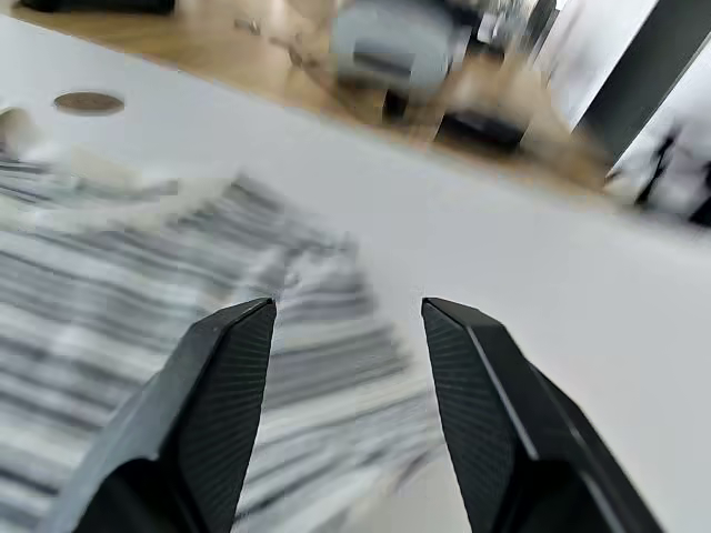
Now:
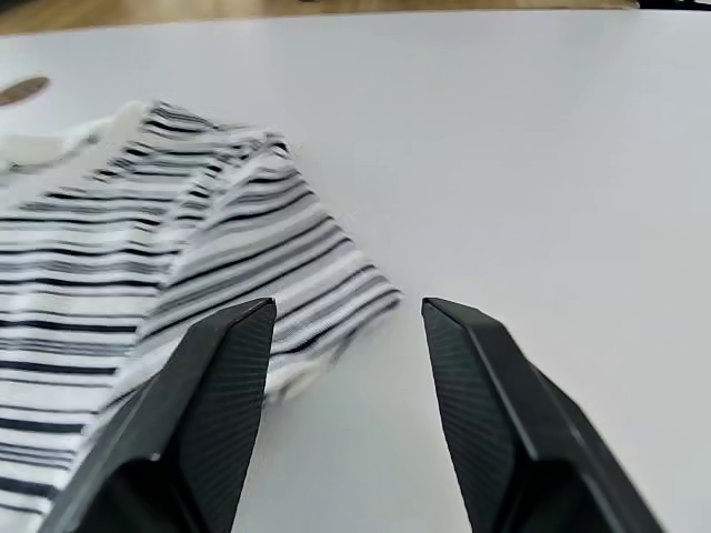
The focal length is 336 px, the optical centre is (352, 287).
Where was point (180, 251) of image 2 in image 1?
hidden
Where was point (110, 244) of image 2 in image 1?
[176, 298]
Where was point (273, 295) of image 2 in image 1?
[337, 396]
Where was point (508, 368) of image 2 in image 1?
on the gripper
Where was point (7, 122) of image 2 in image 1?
[72, 132]
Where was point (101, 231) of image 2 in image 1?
[169, 281]
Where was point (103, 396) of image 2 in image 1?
hidden
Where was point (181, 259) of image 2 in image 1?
hidden
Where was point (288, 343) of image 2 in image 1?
[351, 453]
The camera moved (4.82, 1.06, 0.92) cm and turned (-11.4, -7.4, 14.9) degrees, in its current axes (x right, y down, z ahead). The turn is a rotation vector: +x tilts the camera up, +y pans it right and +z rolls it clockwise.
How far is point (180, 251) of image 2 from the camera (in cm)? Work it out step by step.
Same point in image 1: hidden, so can't triangulate
Depth ≈ 13.9 cm
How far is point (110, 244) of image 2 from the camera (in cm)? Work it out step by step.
Same point in image 1: (176, 298)
Lens distortion: small
With the camera's turn undone = (176, 298) rotated by (11.4, 7.4, -14.9) degrees = (227, 270)
Shift in x = 227 - 110 = 117 px
Pixels from centre = 227 - 352 = -125 px
Depth = (focal length × move right - pixels from centre × move ahead) / shift = (336 × 4.82 - (-125) × 0.92) / 117 = (1619.52 - (-115)) / 117 = 1734.52 / 117 = 14.8 cm
